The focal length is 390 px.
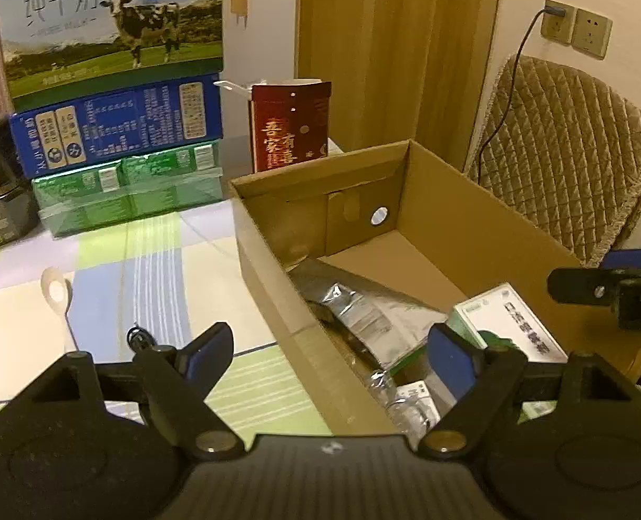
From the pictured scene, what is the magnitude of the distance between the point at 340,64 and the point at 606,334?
2.107 ft

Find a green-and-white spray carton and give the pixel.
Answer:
[508, 326]

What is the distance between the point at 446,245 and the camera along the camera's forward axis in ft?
1.393

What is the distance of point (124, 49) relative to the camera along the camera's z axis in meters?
0.354

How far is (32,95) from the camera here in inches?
13.37

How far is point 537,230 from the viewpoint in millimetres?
302

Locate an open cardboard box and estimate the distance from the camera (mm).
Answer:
[471, 236], 384 mm

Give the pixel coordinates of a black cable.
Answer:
(140, 339)

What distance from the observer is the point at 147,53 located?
0.368m

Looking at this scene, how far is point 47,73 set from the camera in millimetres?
331

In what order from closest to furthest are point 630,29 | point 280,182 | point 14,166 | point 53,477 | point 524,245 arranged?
1. point 53,477
2. point 524,245
3. point 280,182
4. point 14,166
5. point 630,29

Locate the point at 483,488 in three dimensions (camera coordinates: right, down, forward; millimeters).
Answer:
(25, 37, 50)

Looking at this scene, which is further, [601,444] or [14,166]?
[14,166]

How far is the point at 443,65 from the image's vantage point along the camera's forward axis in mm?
776

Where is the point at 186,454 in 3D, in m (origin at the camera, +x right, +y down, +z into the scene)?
(-0.024, 0.035, 0.060)

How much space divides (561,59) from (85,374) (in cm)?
90.0

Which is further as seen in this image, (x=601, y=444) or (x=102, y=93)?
(x=102, y=93)

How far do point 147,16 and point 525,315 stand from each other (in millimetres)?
465

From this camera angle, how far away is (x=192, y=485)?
51 mm

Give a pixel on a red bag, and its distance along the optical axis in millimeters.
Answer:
[290,126], 477 millimeters

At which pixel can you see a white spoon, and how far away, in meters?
(57, 299), 0.387 meters

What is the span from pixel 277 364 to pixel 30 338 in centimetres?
28.3

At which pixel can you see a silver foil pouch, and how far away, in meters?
[361,305], 0.320 meters
